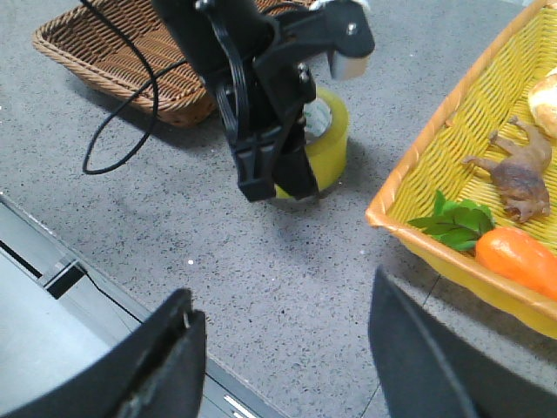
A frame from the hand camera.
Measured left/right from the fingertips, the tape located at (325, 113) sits 0.040 m to the right.
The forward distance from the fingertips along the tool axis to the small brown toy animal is 0.242 m.
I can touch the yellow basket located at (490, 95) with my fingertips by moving 0.207 m to the right, 0.017 m up and 0.341 m forward.
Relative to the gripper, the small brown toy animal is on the right.
